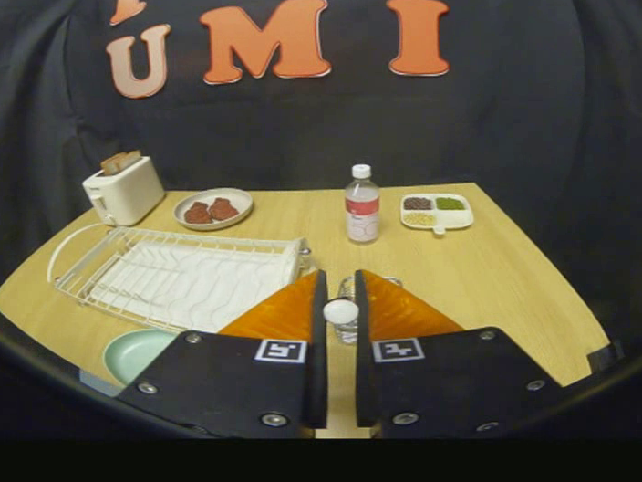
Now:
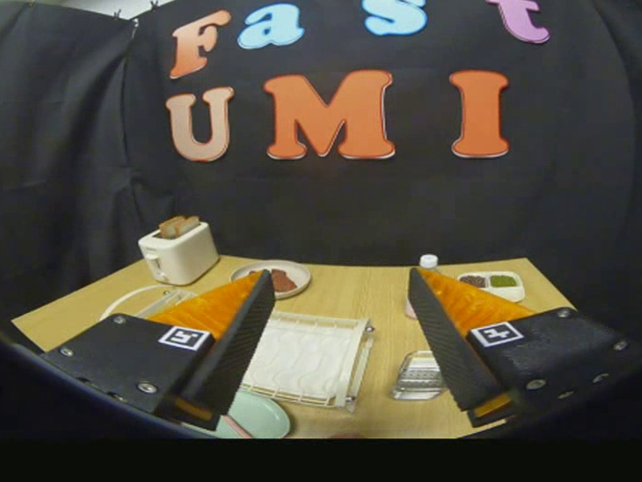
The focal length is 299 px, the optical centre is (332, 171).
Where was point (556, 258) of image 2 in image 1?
[505, 184]
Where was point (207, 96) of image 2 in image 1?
[145, 35]
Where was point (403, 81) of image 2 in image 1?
[338, 6]
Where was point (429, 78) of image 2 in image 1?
[365, 2]
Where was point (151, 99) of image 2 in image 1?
[93, 48]
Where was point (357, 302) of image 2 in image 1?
[300, 226]
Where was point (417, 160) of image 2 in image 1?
[354, 78]
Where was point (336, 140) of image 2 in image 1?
[271, 61]
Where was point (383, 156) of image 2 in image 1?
[319, 74]
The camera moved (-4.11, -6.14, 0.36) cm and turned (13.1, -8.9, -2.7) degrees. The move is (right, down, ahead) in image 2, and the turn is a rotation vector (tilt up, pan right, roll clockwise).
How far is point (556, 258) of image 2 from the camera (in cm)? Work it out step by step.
In image 1: (505, 184)
Lens distortion: too large to triangulate
Depth by eye ~ 71.6 cm
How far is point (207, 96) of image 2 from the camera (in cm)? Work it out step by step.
In image 1: (145, 35)
Lens distortion: too large to triangulate
Depth by eye ~ 93.5 cm
